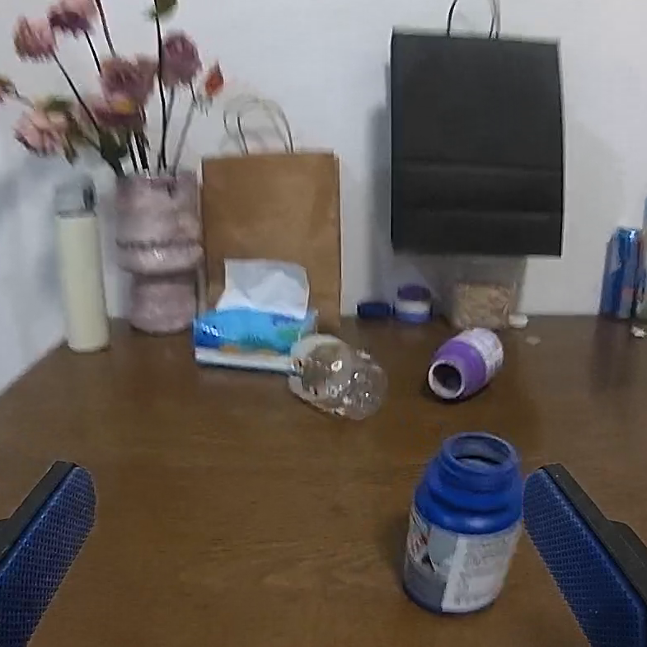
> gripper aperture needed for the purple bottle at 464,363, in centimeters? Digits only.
6.5
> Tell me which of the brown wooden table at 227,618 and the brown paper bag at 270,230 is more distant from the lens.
brown paper bag
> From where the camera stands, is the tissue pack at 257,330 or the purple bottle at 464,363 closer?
purple bottle
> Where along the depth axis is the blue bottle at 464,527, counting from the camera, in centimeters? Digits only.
23.3
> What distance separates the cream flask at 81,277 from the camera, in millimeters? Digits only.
638
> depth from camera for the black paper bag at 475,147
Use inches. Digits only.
25.7
